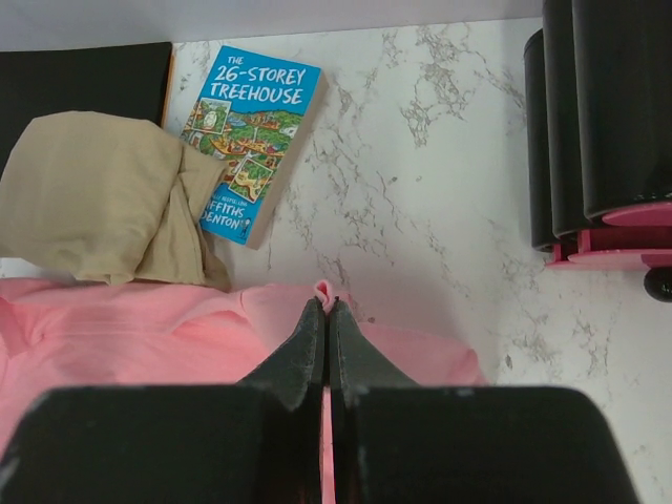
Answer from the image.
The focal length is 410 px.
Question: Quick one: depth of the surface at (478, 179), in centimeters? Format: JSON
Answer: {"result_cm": 39.9}

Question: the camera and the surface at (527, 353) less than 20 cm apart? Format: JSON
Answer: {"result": false}

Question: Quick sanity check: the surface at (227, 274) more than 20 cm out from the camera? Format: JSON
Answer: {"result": true}

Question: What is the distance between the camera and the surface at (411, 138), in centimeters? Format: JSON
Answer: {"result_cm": 41.9}

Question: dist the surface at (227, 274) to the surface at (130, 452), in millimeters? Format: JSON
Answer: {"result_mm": 415}

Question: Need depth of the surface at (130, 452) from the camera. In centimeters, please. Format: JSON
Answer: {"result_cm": 3.1}

